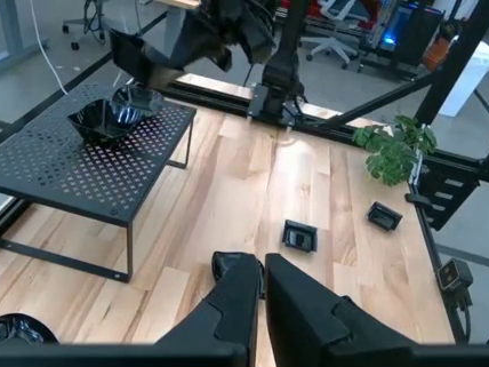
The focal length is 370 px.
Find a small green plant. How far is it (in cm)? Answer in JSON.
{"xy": [394, 149], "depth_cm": 80.8}
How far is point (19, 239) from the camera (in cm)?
55.4
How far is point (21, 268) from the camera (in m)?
0.521
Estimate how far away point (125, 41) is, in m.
0.462
